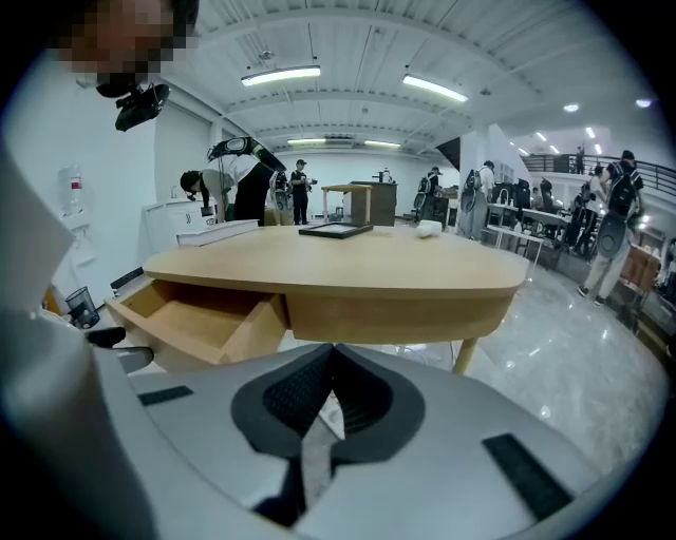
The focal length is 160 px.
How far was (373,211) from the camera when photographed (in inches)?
61.04

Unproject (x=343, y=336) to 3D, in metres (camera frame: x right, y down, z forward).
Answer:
(0.012, 0.111, 0.242)

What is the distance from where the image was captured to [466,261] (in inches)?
9.99

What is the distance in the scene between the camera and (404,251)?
300 millimetres

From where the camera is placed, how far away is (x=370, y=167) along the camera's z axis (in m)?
5.04

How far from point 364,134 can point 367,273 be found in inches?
219.68

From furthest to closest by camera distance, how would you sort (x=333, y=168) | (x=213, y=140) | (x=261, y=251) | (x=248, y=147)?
(x=333, y=168), (x=213, y=140), (x=248, y=147), (x=261, y=251)

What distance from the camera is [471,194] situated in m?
2.15

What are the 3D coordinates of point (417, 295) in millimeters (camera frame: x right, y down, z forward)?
(94, 33, 172)

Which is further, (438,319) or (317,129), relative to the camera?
(317,129)

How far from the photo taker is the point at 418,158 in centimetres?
488.1

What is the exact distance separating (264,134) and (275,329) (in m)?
5.73

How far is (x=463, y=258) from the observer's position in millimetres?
266

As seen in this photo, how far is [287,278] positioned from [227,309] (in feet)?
0.66

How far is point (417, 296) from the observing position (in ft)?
0.56

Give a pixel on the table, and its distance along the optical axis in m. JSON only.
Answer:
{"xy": [349, 270], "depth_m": 0.217}

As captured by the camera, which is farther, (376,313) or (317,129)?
(317,129)

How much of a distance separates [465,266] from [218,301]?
498 millimetres
